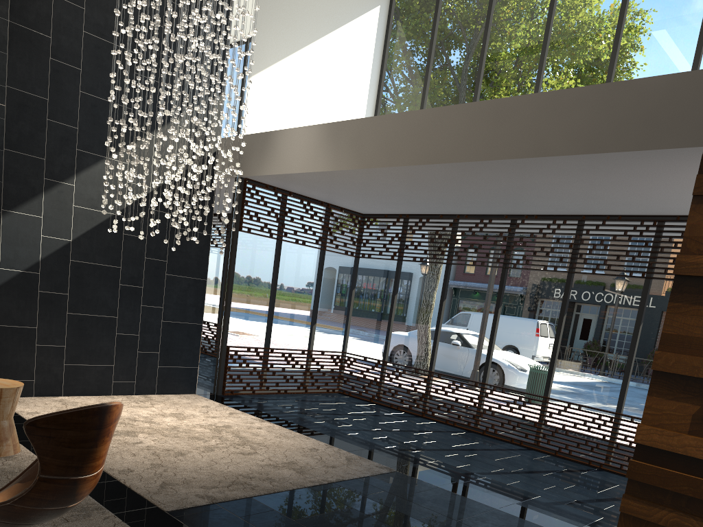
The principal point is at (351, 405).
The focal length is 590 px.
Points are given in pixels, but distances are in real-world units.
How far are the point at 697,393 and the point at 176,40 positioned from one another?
278 inches

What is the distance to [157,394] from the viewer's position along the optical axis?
732 cm

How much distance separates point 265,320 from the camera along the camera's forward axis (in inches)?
325

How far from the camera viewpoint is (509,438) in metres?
7.46

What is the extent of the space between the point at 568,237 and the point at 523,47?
247 cm

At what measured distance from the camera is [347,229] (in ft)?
29.3

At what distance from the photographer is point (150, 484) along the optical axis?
418 centimetres

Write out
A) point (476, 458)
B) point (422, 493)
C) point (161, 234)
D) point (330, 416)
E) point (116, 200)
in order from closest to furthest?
1. point (422, 493)
2. point (116, 200)
3. point (476, 458)
4. point (161, 234)
5. point (330, 416)

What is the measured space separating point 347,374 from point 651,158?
18.5 ft

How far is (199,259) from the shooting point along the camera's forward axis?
7.32m

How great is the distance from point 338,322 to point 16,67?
5.10 meters

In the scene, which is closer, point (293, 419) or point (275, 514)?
point (275, 514)

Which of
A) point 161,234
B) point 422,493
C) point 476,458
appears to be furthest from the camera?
point 161,234

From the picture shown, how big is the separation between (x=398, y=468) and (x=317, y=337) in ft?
13.0

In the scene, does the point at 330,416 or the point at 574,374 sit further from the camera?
the point at 330,416

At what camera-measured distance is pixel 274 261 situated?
26.7 feet

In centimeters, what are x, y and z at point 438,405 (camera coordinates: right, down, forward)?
(120, -1, 818)

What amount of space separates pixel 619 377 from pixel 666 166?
2.65 metres

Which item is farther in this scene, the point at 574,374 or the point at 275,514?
the point at 574,374

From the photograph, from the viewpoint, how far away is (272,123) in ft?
25.1

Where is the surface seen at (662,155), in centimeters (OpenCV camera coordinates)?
(223, -180, 425)

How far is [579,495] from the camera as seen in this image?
5522mm

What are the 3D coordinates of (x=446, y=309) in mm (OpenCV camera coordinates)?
(1307, -1318, 8135)
